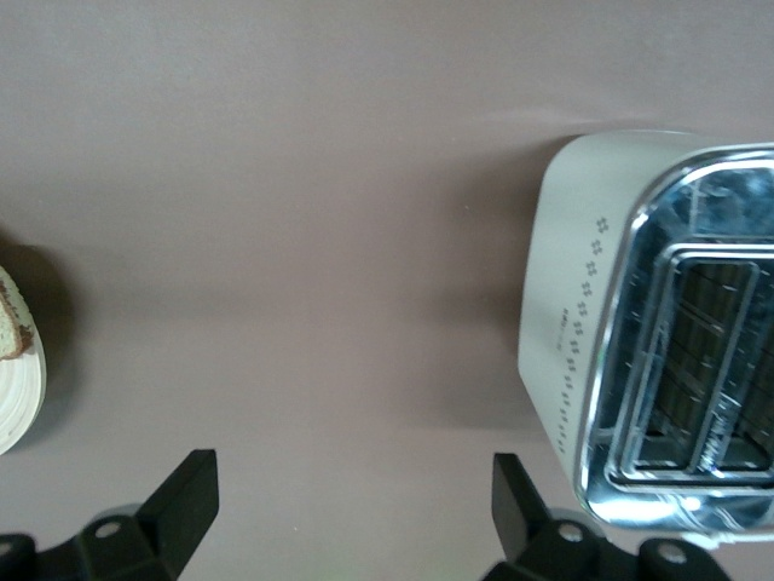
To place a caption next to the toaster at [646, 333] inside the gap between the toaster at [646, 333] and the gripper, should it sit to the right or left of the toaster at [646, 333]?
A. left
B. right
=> A
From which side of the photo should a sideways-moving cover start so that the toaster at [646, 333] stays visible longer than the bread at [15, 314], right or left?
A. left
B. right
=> A
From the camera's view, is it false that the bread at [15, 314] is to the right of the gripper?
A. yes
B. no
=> A
